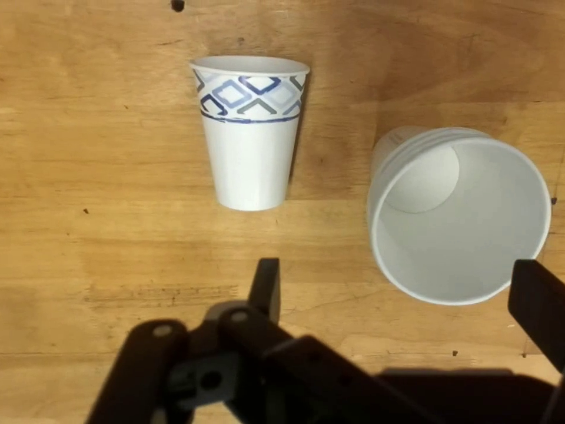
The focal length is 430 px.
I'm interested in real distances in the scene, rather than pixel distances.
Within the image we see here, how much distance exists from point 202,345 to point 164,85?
0.861 feet

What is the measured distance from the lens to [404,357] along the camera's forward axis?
402mm

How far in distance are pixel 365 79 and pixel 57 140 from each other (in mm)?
243

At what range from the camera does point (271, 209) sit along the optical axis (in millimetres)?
360

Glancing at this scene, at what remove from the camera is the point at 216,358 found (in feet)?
0.37

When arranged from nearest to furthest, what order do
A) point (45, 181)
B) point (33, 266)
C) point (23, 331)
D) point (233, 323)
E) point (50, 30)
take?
1. point (233, 323)
2. point (50, 30)
3. point (45, 181)
4. point (33, 266)
5. point (23, 331)

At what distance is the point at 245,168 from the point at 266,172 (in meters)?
0.01

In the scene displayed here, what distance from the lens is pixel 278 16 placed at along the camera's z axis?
0.31 metres

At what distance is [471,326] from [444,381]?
0.33 m

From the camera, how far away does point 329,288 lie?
0.38 m

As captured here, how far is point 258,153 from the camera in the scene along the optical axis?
0.930ft

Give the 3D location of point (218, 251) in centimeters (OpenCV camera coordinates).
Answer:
(-5.5, 3.4, 37.8)

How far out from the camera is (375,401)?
7.5cm

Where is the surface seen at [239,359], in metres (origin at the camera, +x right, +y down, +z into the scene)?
(-0.011, 0.037, 0.109)

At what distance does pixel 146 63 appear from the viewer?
12.86 inches

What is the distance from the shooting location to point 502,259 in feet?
0.76

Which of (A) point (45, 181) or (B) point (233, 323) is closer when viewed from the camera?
(B) point (233, 323)

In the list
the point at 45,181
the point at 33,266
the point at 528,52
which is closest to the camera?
the point at 528,52

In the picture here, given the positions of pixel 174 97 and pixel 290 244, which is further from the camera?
pixel 290 244

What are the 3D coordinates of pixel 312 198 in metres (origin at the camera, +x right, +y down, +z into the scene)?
(0.025, -0.011, 0.354)

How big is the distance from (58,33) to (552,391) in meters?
0.36

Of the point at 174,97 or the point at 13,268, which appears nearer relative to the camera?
the point at 174,97

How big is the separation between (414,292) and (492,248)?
61 mm
